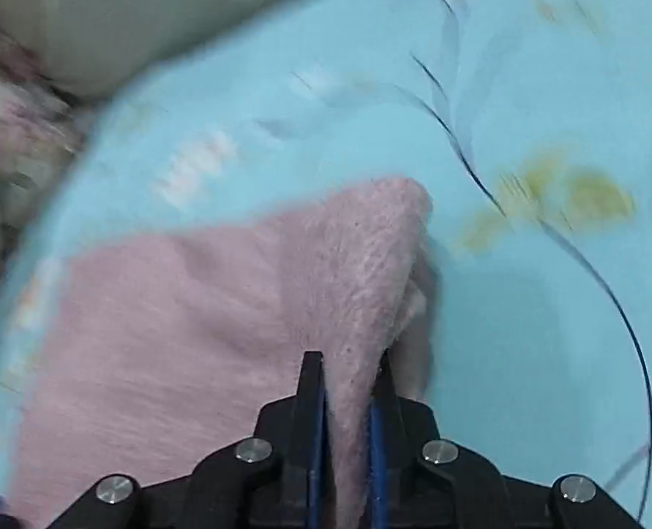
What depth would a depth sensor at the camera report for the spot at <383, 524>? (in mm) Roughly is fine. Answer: 67mm.
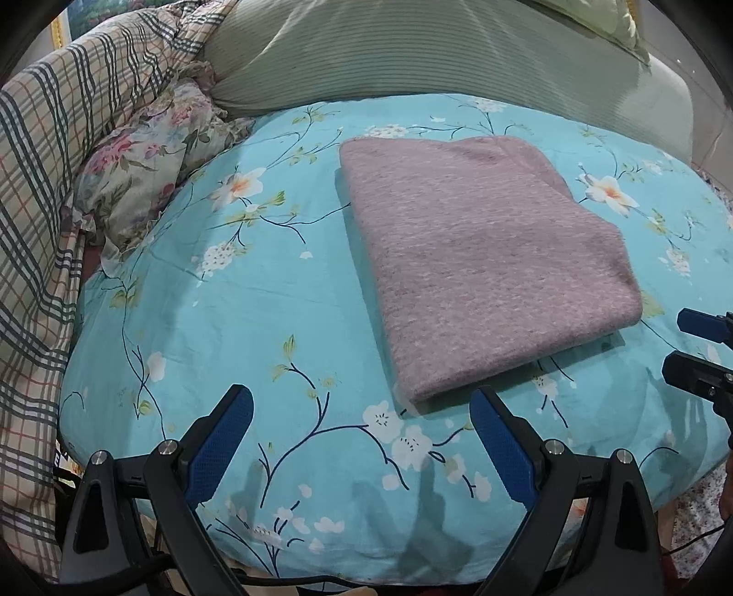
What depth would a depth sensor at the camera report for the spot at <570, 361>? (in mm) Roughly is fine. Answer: 170mm.
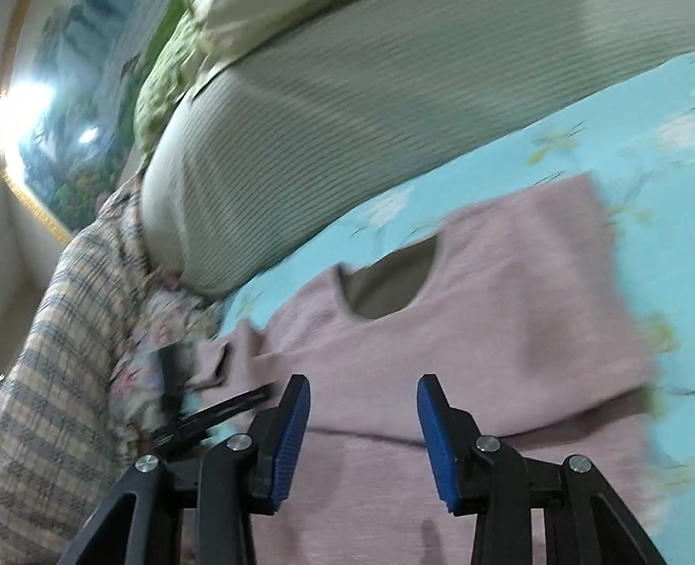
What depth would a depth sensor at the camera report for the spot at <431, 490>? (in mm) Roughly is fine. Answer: 191mm.
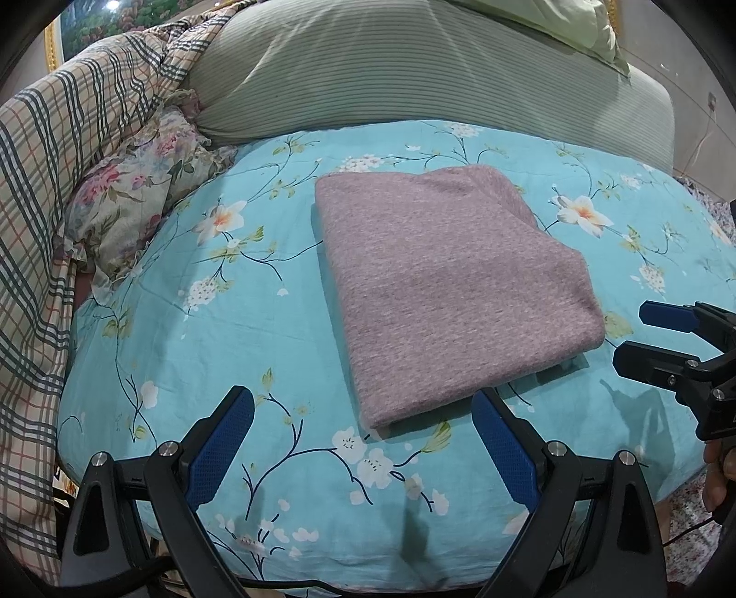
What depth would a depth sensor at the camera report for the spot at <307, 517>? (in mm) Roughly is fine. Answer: 155mm.
